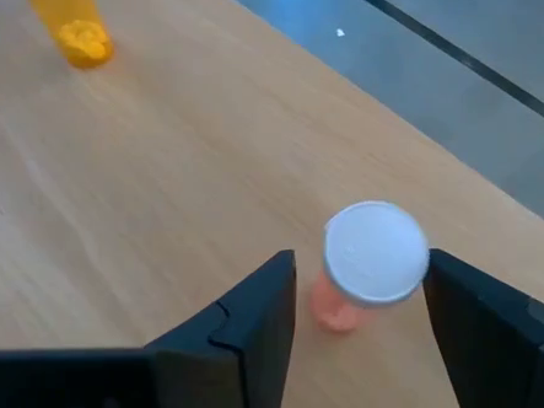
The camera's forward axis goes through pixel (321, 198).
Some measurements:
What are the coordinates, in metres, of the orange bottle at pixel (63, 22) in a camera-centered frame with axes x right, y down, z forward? (-0.112, -0.074, 0.165)
